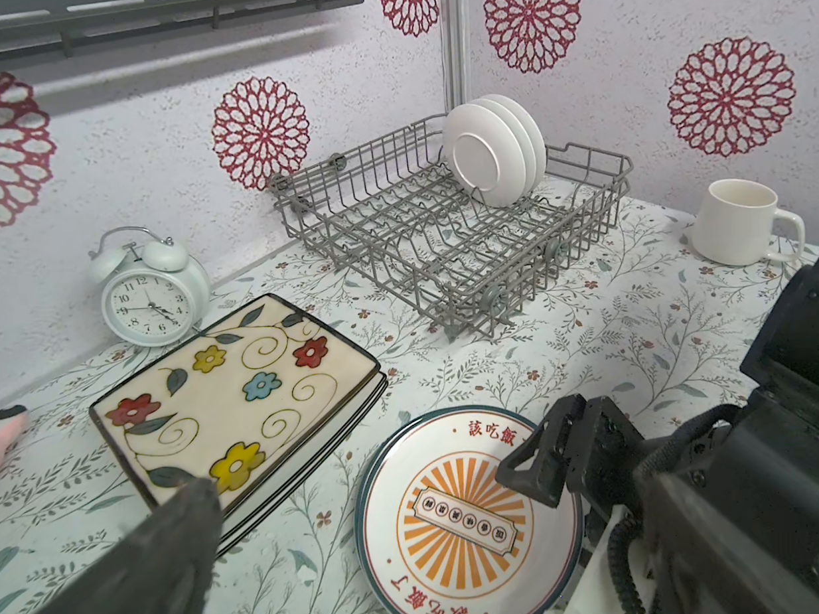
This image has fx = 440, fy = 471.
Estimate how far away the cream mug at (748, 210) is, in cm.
58.8
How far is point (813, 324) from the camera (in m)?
0.192
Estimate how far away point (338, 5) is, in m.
0.655
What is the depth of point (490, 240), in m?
0.728
